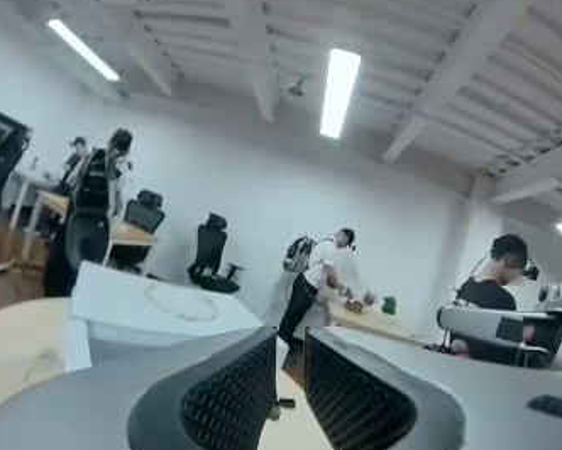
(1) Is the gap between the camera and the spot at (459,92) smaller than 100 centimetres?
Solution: No
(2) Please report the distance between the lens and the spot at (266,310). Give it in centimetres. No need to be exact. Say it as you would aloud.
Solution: Three hundred nineteen centimetres
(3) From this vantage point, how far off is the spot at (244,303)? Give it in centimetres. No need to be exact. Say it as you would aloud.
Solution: Three hundred twenty-six centimetres
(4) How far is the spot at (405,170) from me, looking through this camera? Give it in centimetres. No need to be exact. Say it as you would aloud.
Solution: Three hundred fifteen centimetres
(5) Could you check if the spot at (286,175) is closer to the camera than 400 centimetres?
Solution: Yes
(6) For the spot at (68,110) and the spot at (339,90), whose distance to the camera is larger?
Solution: The spot at (68,110)
